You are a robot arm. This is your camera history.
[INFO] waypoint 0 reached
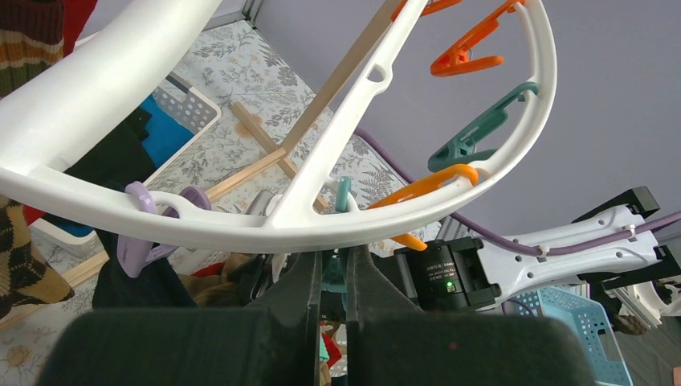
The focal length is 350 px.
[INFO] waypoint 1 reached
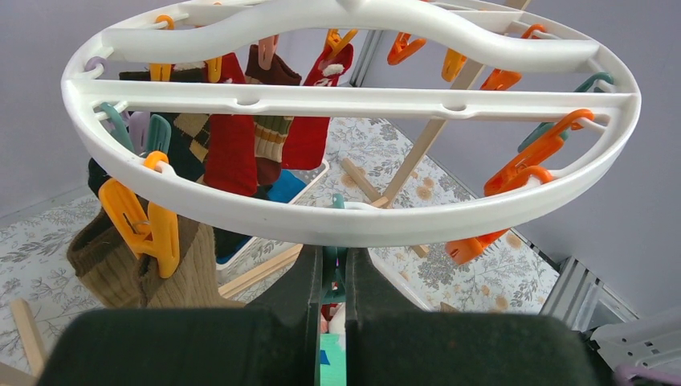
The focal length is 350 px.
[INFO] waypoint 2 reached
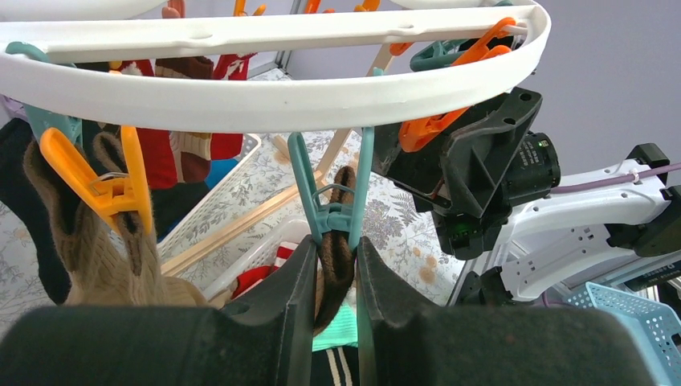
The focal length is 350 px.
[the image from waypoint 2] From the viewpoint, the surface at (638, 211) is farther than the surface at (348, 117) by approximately 11 inches.
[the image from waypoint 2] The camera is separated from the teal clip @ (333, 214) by 5 inches.
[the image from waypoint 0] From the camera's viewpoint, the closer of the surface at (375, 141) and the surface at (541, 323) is the surface at (541, 323).
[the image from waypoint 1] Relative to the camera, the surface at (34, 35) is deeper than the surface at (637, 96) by 9 inches.
